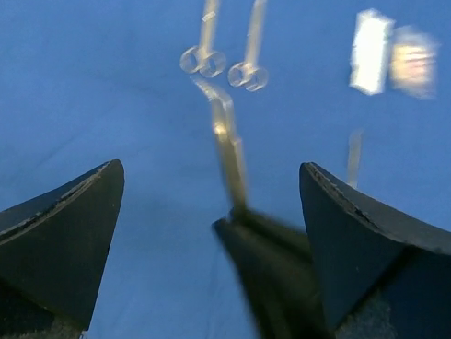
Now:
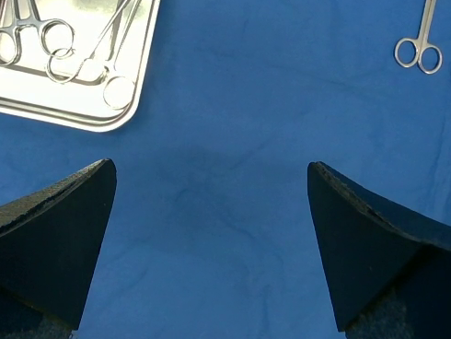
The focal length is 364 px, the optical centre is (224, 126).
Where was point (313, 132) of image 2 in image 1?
[114, 126]
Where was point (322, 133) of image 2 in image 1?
[123, 126]
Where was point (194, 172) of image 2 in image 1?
[4, 166]
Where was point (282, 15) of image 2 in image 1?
[81, 30]
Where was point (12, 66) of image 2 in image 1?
out of view
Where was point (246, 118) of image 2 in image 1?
[52, 116]
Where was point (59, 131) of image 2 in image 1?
out of view
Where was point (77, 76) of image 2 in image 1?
out of view
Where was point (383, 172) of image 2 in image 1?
[177, 156]
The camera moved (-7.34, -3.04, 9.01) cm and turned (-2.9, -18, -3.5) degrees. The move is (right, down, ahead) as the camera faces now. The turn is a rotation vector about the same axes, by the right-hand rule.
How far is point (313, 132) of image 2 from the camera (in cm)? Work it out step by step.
Same point in image 1: (114, 126)
Lens distortion: small
Without the rotation = (114, 126) rotated by (2.9, 18, 3.5) degrees = (232, 105)
Shift in x = 232 − 313 = -81 px
Pixels from centre = 232 − 224 = 8 px
Depth = (focal length × move right − pixels from centre × move ahead) ÷ shift = (364 × (-7.34) − 8 × 9.01) ÷ (-81) = (-2671.76 − 72.08) ÷ (-81) = -2743.84 ÷ (-81) = 33.9 cm
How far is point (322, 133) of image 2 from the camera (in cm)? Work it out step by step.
Same point in image 1: (123, 126)
Lens distortion: small
Without the rotation = (123, 126) rotated by (2.9, 18, 3.5) degrees = (240, 105)
Shift in x = 240 − 322 = -82 px
Pixels from centre = 240 − 224 = 16 px
Depth = (focal length × move right − pixels from centre × move ahead) ÷ shift = (364 × (-7.34) − 16 × 9.01) ÷ (-82) = (-2671.76 − 144.16) ÷ (-82) = -2815.92 ÷ (-82) = 34.3 cm
